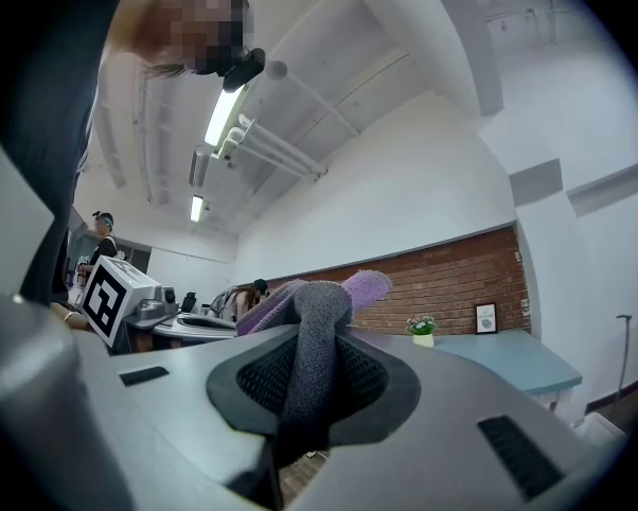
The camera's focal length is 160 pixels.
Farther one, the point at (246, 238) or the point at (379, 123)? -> the point at (246, 238)
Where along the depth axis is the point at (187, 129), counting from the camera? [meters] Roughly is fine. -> 1.7m
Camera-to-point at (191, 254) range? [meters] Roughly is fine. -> 3.9m
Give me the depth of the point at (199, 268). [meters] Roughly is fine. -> 4.0m
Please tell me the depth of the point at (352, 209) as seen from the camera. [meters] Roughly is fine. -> 1.7m
